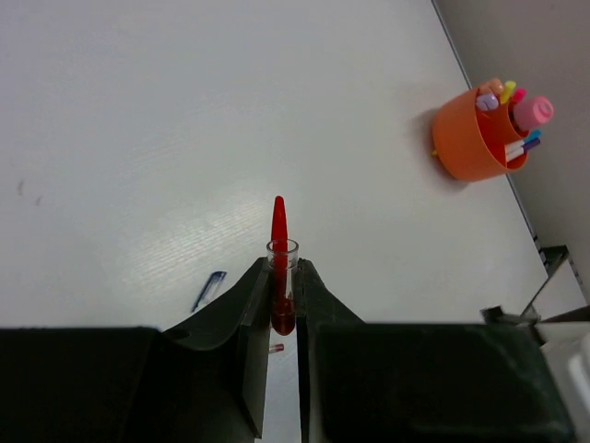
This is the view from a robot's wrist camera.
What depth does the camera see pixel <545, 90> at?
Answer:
70.6 cm
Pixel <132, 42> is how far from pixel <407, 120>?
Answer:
41.8 cm
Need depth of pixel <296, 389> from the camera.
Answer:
39.7 cm
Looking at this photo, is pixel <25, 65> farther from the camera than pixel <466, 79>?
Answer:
no
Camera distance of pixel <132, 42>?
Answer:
37.4 cm
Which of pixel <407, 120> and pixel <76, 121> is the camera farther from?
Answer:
pixel <407, 120>
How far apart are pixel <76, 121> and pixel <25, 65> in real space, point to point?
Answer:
6.1 cm
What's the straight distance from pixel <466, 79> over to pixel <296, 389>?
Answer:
69.8 cm
